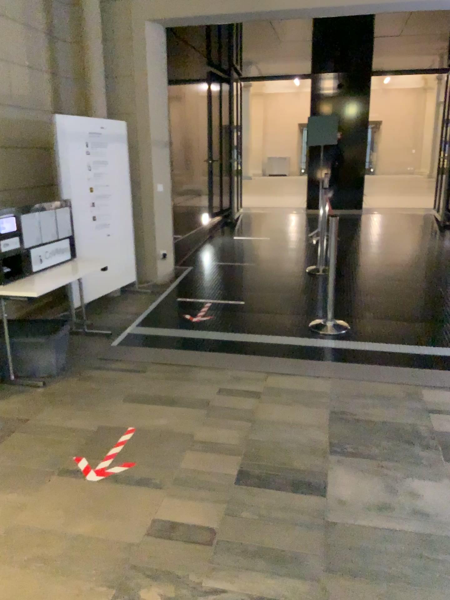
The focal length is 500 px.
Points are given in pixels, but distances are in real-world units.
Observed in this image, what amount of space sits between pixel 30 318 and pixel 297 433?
7.39 ft

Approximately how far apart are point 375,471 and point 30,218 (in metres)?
2.95

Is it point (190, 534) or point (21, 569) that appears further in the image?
point (190, 534)

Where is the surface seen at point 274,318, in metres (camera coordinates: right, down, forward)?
(0.49, 0.25, 4.88)

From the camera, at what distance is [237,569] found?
6.45 feet

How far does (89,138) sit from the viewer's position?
4.73 m

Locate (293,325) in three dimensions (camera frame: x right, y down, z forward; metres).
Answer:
(0.65, 0.31, 4.73)

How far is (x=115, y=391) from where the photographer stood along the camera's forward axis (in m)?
3.45

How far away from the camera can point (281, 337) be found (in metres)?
4.31

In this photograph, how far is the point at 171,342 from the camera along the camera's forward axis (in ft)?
14.1

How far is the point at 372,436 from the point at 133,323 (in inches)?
100

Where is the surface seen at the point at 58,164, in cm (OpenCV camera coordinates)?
(-149, -116, 452)

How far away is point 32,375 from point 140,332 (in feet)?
3.56

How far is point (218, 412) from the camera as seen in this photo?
316 cm

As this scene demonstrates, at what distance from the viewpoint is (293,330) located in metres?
4.58

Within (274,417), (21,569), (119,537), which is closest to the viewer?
(21,569)

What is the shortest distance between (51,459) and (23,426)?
1.46 feet

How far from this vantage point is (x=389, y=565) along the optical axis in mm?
1976

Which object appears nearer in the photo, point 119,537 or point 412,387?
point 119,537

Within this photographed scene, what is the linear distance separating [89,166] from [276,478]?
11.4ft

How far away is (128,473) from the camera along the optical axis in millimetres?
2549

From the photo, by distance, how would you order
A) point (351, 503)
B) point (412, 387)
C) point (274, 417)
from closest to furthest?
1. point (351, 503)
2. point (274, 417)
3. point (412, 387)
